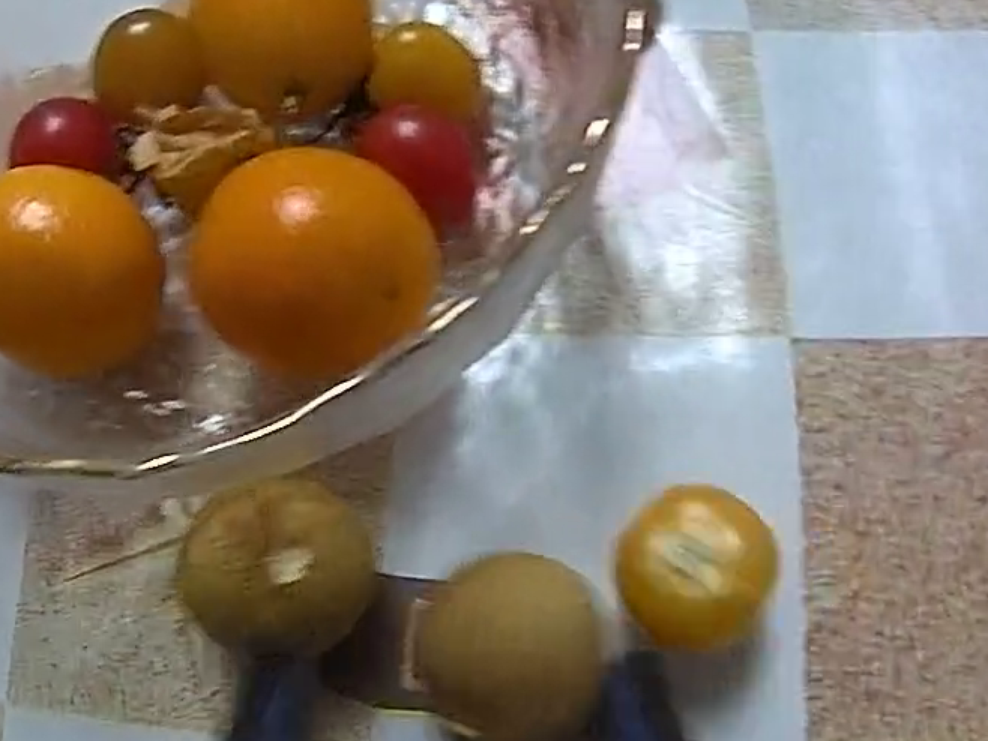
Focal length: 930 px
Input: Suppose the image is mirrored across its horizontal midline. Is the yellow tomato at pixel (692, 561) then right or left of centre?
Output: Right
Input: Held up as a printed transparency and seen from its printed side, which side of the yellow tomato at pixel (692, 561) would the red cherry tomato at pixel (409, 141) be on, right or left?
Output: Left
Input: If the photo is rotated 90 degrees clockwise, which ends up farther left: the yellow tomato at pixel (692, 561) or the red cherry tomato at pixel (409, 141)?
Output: The yellow tomato
